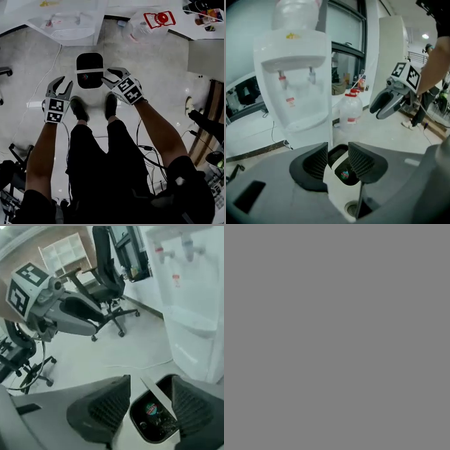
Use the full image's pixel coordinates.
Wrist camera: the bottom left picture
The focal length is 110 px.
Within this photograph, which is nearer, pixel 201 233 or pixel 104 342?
pixel 201 233

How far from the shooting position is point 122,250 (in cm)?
190.4

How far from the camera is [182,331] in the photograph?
1.182 ft

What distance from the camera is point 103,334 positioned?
1.39 meters

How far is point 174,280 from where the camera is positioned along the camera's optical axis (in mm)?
288

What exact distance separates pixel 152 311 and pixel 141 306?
13.01 inches

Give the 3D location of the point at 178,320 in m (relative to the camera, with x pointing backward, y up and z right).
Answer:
(-0.309, 0.056, 0.217)

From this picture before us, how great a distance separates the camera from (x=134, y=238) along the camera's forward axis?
3.739 feet

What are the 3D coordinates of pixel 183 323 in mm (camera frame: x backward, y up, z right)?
(-288, 41, 222)

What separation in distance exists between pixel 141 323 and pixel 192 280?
3.259ft

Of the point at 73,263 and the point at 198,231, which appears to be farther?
the point at 73,263

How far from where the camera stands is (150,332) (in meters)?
1.02

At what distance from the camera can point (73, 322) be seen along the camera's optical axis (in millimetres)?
209

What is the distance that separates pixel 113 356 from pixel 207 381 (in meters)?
0.78

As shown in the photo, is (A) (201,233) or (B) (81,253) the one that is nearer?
(A) (201,233)

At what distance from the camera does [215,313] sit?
18.7 cm

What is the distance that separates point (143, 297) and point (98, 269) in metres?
0.66
